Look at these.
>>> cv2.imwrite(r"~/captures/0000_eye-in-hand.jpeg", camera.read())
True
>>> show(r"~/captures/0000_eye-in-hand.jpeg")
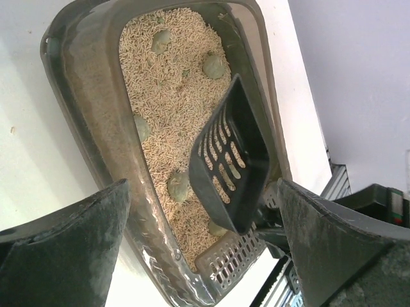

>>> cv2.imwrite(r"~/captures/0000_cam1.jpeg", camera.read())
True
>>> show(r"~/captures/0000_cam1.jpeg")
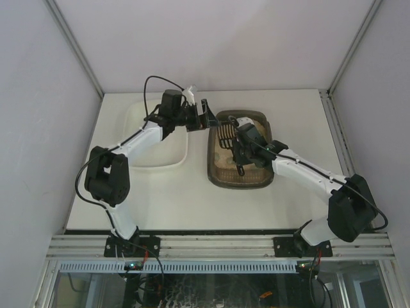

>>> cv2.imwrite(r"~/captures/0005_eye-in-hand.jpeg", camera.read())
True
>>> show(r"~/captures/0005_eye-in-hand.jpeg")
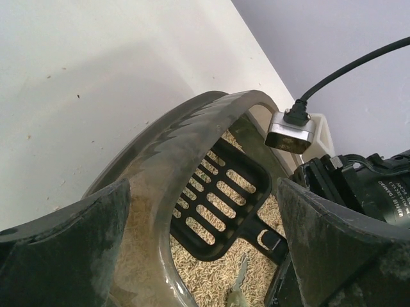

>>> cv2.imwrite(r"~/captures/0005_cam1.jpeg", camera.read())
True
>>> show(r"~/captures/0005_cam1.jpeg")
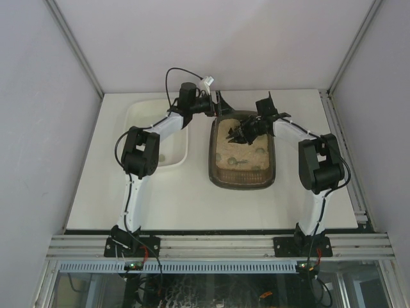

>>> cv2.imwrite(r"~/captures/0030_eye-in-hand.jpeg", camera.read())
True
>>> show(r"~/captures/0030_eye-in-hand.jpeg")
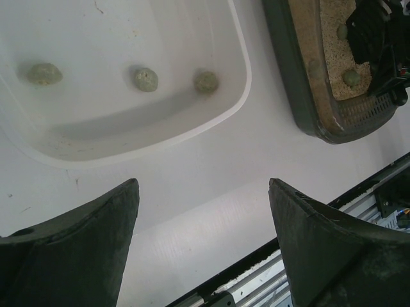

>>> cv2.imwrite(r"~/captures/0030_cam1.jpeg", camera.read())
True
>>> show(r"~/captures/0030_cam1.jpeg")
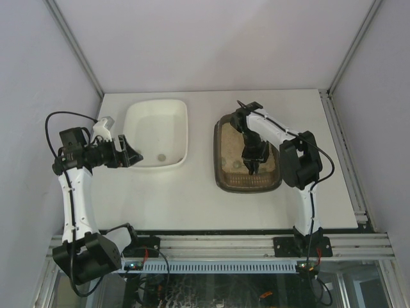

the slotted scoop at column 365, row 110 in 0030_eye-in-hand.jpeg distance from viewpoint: 17.3 inches.
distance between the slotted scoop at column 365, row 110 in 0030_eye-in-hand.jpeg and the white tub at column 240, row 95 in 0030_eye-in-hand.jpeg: 10.6 inches.
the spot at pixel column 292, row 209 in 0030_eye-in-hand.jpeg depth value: 4.3 inches.
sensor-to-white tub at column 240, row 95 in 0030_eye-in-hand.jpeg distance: 12.4 inches.
